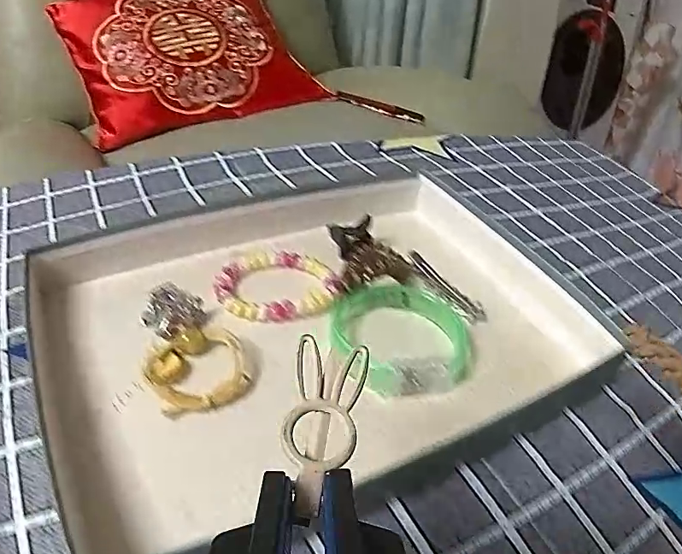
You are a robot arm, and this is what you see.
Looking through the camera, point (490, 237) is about 13.9 inches away.
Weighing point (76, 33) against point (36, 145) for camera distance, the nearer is point (36, 145).
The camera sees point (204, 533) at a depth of 7.3 inches.
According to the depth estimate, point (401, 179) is 15.6 inches from the camera.
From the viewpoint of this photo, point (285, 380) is 10.1 inches away.
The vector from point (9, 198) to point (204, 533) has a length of 13.8 inches.
